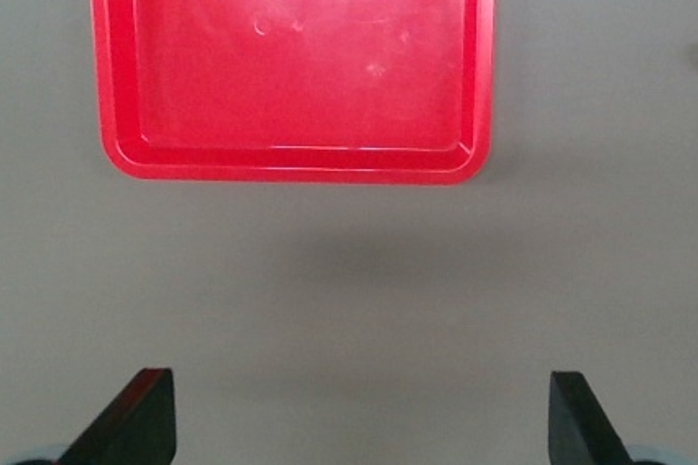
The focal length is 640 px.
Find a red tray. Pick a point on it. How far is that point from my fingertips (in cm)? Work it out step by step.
Where the fingertips would meet: pixel (364, 384), depth ≈ 16.4 cm
Red tray: pixel (294, 9), depth ≈ 54.8 cm
Ahead = object depth - fingertip depth = 54.8 - 16.4 = 38.4 cm
Right of the fingertips ≈ -8.4 cm
Down from the fingertips ≈ -17.8 cm
Total distance = √(ahead² + right² + down²) = √(38.4² + (-8.4)² + (-17.8)²) = 43.2 cm
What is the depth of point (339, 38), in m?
0.553
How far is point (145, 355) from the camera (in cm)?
61.3
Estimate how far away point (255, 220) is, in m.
0.586
